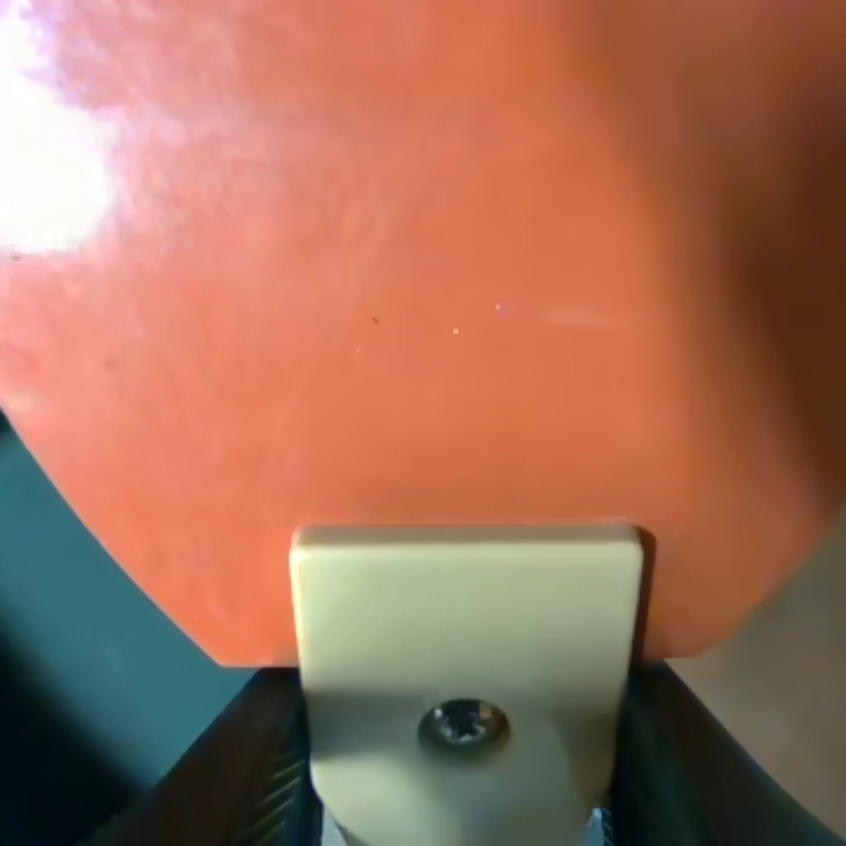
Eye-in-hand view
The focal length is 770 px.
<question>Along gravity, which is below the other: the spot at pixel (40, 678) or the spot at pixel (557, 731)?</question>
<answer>The spot at pixel (40, 678).</answer>
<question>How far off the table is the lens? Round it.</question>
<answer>36 cm.</answer>
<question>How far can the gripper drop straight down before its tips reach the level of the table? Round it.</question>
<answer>26 cm.</answer>
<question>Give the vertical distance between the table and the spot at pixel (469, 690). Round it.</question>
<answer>28 cm.</answer>
